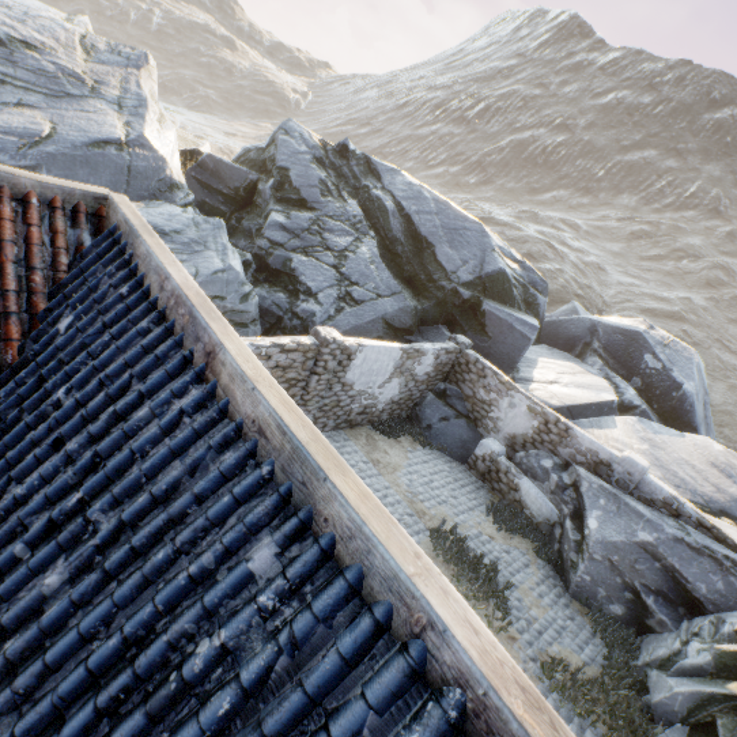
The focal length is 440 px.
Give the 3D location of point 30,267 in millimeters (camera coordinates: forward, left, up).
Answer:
(3818, 2927, 876)

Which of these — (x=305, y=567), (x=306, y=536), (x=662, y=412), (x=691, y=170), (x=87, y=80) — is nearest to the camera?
(x=305, y=567)

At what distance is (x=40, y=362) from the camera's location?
11.2ft

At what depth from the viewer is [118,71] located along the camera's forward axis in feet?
55.3

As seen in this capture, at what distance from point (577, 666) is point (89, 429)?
10757 millimetres

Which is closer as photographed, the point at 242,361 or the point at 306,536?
the point at 306,536

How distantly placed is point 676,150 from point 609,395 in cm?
7881

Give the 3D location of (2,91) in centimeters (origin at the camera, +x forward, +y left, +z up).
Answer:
(1373, 1136, 858)

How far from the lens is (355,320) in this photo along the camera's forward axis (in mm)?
14586

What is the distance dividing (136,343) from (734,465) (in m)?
19.9

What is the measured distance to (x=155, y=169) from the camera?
1521 centimetres

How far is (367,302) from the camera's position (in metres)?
15.2

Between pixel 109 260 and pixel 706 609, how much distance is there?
13.8 meters

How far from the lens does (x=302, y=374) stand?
10.9 meters

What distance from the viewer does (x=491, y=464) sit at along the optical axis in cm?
1373

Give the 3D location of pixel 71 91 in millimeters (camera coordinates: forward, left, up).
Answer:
(15030, 10103, 9405)

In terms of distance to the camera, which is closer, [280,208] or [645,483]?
[645,483]

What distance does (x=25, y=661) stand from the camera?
2150mm

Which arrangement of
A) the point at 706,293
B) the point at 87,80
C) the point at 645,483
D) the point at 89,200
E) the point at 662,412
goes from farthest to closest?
1. the point at 706,293
2. the point at 662,412
3. the point at 87,80
4. the point at 645,483
5. the point at 89,200

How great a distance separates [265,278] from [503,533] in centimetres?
1143

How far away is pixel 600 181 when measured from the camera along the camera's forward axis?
71.0 metres

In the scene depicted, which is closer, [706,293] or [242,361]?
[242,361]

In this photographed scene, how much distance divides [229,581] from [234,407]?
3.08ft
